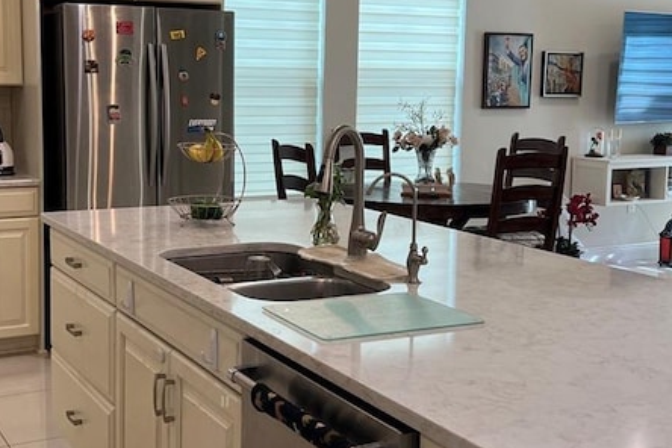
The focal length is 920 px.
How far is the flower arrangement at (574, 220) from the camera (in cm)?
527.0
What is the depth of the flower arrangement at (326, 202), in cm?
276.3
